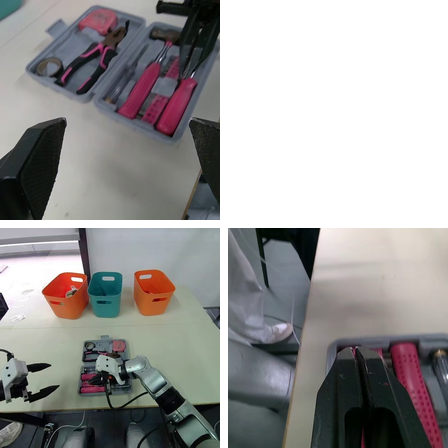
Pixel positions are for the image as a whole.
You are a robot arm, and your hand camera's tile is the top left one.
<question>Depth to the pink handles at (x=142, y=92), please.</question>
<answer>243 millimetres</answer>
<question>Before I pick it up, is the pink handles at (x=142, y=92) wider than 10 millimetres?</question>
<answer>Yes</answer>
